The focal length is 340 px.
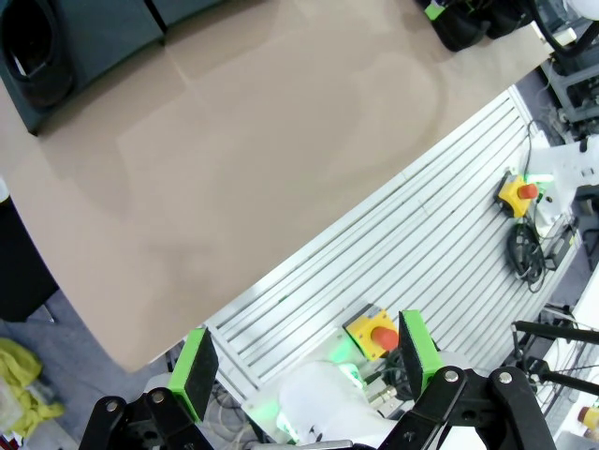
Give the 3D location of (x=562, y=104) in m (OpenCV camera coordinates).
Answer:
(1.983, -0.983, 1.935)

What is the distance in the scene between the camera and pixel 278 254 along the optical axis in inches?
18.06

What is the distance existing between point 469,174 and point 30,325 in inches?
65.23

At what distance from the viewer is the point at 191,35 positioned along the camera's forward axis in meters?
0.422

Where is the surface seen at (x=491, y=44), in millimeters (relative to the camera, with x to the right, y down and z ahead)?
(424, -424, 600)

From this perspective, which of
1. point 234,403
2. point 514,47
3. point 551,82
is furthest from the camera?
point 551,82

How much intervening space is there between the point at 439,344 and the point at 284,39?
68.3 centimetres

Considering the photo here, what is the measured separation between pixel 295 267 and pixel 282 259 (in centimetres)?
14.9

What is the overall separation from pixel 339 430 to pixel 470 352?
0.483 metres

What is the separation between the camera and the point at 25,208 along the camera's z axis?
1.161 ft

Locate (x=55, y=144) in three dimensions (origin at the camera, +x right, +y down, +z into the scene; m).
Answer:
(-0.341, -0.121, 0.368)

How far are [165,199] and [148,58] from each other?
0.684 feet

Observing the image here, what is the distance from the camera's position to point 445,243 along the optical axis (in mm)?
703

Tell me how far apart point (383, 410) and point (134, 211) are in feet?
1.953

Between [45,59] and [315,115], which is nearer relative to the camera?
[45,59]

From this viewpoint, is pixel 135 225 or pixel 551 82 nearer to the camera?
pixel 135 225

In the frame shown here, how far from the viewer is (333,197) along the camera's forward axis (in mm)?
482

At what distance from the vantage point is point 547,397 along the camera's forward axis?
0.693m

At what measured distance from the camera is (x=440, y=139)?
542 mm

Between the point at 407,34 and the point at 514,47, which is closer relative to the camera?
the point at 407,34

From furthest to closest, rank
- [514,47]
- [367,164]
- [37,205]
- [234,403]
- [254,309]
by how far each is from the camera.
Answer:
[234,403], [514,47], [254,309], [367,164], [37,205]

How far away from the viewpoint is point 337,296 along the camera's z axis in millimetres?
629

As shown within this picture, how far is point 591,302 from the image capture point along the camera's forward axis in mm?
742
